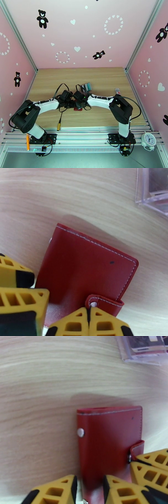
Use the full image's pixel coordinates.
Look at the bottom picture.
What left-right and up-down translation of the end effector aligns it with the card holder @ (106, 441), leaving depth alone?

1.2 cm to the right / 2.9 cm up

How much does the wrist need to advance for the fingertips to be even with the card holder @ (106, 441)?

Roughly 1.6 cm

